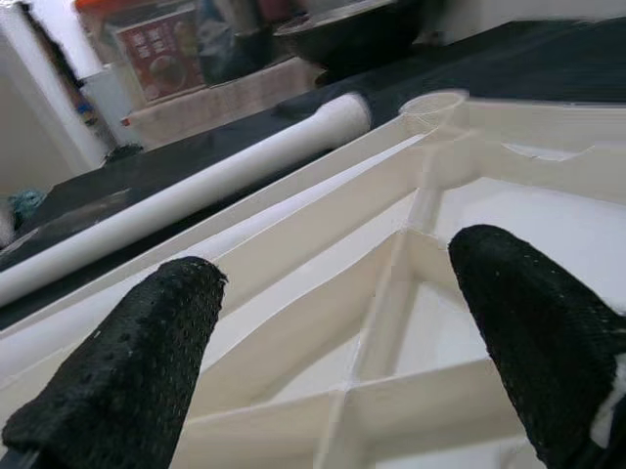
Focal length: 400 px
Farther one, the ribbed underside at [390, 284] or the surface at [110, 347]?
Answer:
ribbed underside at [390, 284]
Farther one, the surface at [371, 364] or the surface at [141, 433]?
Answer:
surface at [371, 364]
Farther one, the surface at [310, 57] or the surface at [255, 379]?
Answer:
surface at [310, 57]
